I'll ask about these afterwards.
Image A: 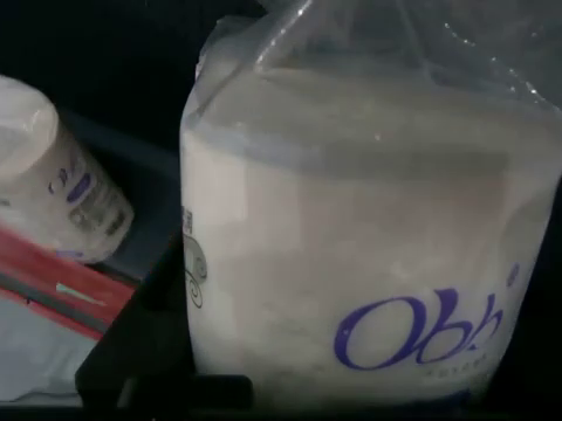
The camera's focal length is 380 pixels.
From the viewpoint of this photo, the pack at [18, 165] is 22.4 centimeters away.
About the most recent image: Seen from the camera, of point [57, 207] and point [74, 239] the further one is point [74, 239].
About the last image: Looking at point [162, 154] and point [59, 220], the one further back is point [162, 154].
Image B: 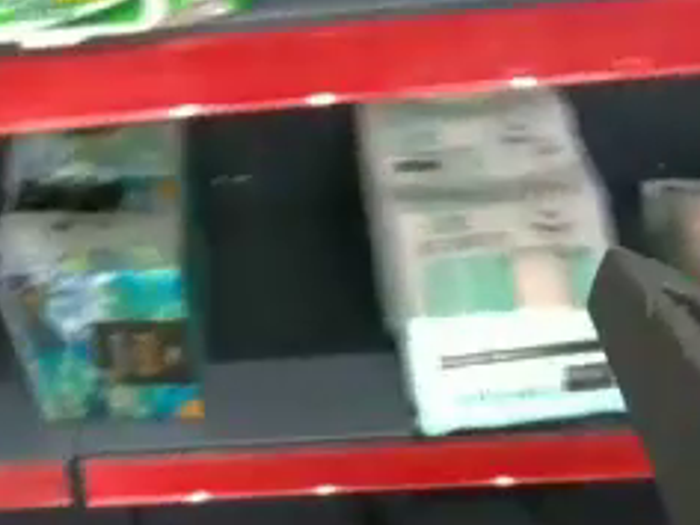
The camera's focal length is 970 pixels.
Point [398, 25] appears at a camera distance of 50.4 centimeters.
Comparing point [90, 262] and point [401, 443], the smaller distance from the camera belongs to point [90, 262].
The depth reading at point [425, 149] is 85.3 centimeters.
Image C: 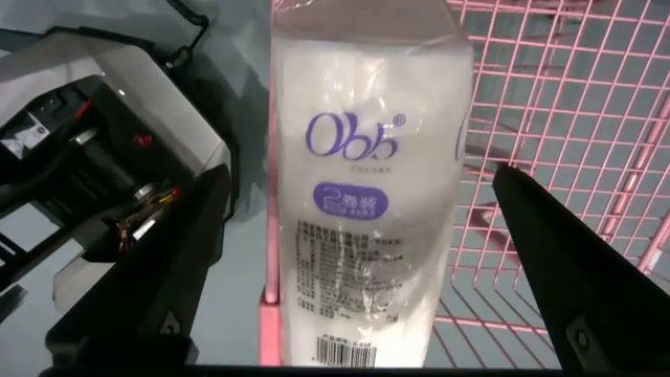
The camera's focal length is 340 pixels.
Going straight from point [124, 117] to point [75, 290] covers 46.1 centimeters.
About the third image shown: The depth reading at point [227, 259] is 96.9 centimeters.
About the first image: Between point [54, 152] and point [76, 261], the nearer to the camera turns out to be point [54, 152].
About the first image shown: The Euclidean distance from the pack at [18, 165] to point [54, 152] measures 2.1 centimeters.
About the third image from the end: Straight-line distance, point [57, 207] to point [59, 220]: 1.5 centimeters.
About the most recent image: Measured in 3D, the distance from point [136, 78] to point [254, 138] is 28.2 centimeters.
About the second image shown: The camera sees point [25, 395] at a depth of 79.9 centimeters.
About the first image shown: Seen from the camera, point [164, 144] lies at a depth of 43.4 centimeters.
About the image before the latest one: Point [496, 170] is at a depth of 84.9 centimeters.
